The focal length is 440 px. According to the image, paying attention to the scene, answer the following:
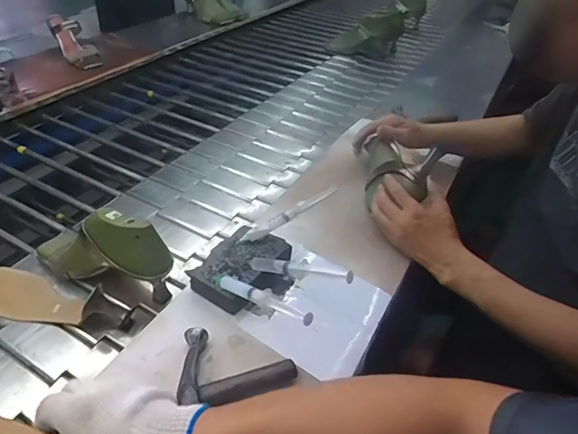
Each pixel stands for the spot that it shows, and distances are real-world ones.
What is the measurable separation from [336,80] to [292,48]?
31.7 cm

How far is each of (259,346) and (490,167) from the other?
1.935 feet

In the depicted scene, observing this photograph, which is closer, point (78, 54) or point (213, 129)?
point (213, 129)

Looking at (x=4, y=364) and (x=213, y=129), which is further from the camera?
(x=213, y=129)

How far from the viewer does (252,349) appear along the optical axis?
1.772ft

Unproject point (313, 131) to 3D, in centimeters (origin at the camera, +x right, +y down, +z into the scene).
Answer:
(6.4, -22.0, 113.2)

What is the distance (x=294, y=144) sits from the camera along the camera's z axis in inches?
41.85

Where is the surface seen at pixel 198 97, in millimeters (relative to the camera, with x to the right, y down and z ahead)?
(-258, -339, 1248)

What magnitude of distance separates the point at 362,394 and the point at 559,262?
46.9cm

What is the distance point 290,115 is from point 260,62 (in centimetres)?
42.7

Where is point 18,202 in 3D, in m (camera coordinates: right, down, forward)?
(-0.509, -0.028, 0.828)

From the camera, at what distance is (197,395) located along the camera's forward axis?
1.518 feet

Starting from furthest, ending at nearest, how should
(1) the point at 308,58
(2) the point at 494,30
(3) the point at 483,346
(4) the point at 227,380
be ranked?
(2) the point at 494,30 > (1) the point at 308,58 > (3) the point at 483,346 > (4) the point at 227,380

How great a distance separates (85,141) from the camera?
102.1 cm

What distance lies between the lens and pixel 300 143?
1070 mm

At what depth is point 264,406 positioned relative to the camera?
391mm

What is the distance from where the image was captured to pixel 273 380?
19.37 inches

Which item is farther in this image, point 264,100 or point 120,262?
point 264,100

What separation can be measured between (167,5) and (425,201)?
2.060m

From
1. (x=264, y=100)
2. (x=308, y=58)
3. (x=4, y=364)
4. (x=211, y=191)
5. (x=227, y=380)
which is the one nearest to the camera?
(x=227, y=380)

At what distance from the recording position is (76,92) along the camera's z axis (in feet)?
3.863

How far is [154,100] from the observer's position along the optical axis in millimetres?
1241

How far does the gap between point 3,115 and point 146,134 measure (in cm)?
32.3
